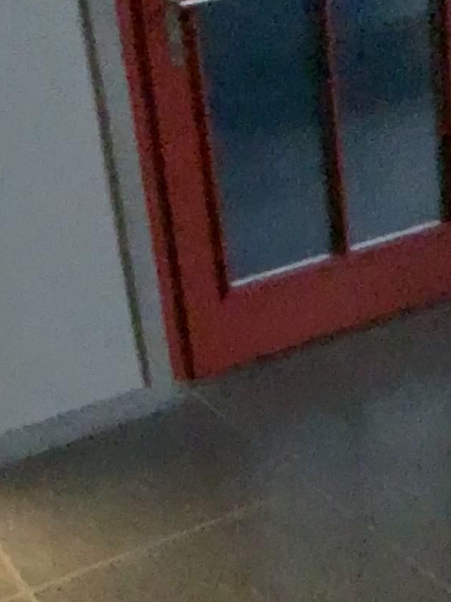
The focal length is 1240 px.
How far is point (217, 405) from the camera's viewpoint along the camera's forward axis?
126 inches

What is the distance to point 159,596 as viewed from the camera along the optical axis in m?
2.45

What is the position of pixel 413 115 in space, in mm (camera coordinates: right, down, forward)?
(576, -565, 3807)

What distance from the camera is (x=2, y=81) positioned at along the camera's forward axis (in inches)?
113

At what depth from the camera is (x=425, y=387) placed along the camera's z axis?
3.16 m

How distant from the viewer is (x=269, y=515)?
2677mm

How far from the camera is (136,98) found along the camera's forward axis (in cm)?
309

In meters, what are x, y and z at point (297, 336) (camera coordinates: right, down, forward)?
(0.21, 0.10, 3.51)

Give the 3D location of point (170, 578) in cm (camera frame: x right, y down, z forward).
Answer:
(-11, 57, 250)

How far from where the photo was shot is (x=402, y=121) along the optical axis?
12.5ft

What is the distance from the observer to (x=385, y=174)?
3.80m

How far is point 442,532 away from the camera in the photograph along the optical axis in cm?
252
